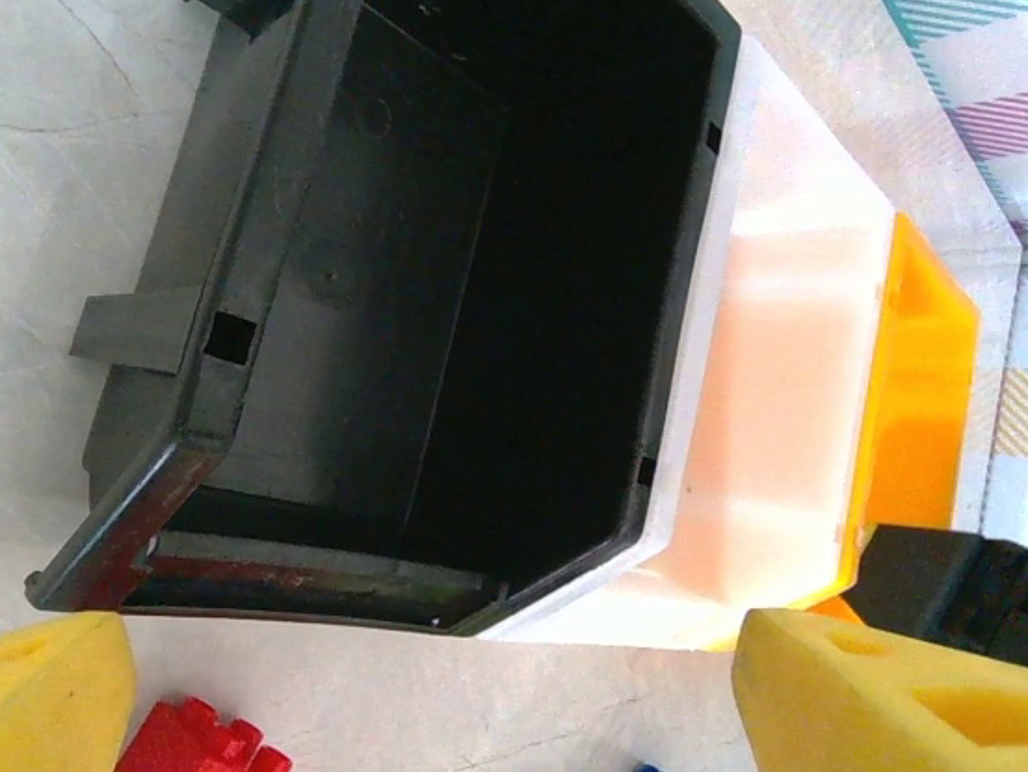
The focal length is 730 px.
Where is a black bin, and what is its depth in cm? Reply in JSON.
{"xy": [389, 346], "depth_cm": 22.3}
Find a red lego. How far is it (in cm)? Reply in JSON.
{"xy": [190, 765], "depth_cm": 16.3}
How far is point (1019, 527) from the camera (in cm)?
67.7
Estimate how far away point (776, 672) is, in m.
0.08
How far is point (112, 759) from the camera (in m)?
0.09
